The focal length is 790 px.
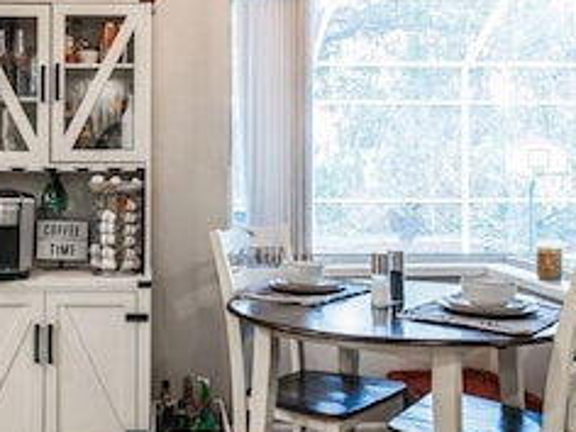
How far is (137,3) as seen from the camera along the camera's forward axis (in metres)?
3.11

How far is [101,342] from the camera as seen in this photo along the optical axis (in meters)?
3.00

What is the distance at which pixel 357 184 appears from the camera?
3.80 metres

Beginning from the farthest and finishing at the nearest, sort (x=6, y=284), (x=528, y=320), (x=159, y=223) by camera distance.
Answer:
(x=159, y=223), (x=6, y=284), (x=528, y=320)

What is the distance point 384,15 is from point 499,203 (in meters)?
1.03

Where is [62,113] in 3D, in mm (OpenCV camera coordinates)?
(-914, -414, 3080)

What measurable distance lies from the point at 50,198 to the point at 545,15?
7.51ft

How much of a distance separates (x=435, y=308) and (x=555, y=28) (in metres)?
1.64

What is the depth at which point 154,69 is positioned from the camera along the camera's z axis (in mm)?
3513

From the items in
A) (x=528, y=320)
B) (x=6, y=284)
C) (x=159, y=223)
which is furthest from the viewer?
(x=159, y=223)

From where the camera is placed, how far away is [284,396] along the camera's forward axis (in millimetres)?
2646

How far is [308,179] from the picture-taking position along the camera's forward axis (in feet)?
11.9

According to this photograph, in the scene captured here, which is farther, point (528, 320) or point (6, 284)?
point (6, 284)

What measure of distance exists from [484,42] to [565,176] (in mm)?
754

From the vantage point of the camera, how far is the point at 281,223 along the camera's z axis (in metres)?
3.60

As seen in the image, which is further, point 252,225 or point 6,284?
point 252,225

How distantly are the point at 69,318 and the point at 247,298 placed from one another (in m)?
0.77

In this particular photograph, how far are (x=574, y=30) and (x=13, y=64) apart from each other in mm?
2333

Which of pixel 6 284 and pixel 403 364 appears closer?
pixel 6 284

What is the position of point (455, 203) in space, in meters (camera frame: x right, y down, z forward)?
(0.76, -0.06, 3.87)

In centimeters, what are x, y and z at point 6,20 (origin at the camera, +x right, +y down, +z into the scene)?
(-114, -79, 305)

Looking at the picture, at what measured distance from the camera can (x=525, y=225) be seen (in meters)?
3.78

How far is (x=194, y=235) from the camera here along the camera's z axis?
3.56 meters
